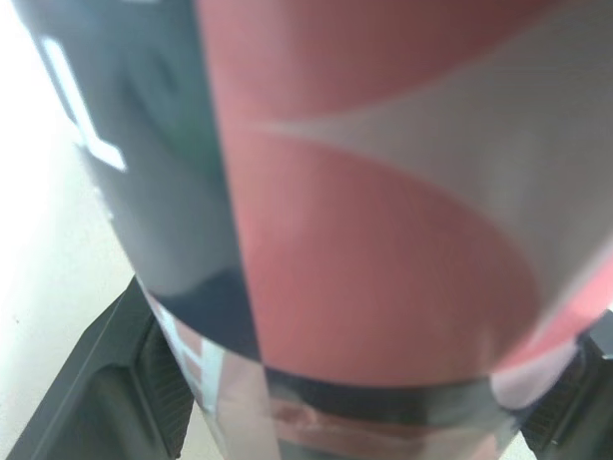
- Give me the direct distance from the spot at pixel (314,27) to the spot at pixel (62,256). In cm, please. Answer in a sentence.
- Going straight from the spot at pixel (314,27) to the spot at pixel (62,256) covers 11.5 cm.
- What's the length of the vector from the spot at pixel (493,267) to the spot at pixel (301,20) (cm)? Answer in a sentence.
- distance from the spot at pixel (493,267) to the spot at pixel (301,20) is roughly 3.3 cm
- Report the point-to-point distance between the spot at pixel (145,343) and the spot at pixel (132,135). In cm, please. Answer in a sentence.
- The distance of the spot at pixel (145,343) from the spot at pixel (132,135) is about 3.3 cm.
- distance from camera to the spot at pixel (314,27) (cm)? Use a full sentence.
- The distance between the camera and the spot at pixel (314,27) comes out to 3.4 cm.
- Could you estimate how far the spot at pixel (132,135) is from the camera (cm)? Answer in a sentence.
- The estimated depth of the spot at pixel (132,135) from the camera is 4.4 cm.
- How far from the camera would you say the spot at pixel (593,269) is (cm)? Answer in a sentence.
- The camera is separated from the spot at pixel (593,269) by 4.9 cm.
